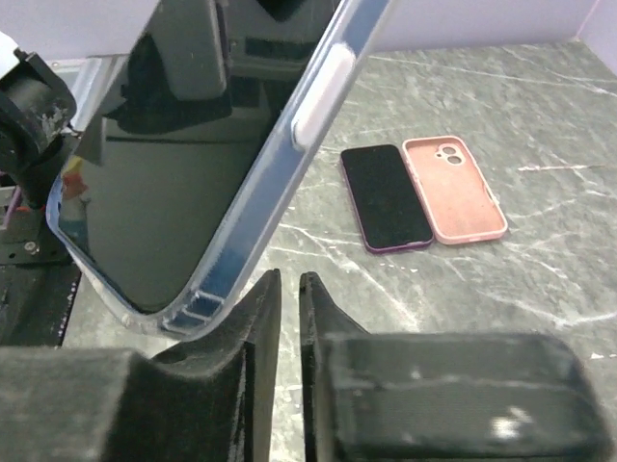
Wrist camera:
Report the depth value at the phone near x=391, y=218.

43.5 cm

open gripper how much for the phone near x=391, y=218?

7.2 cm

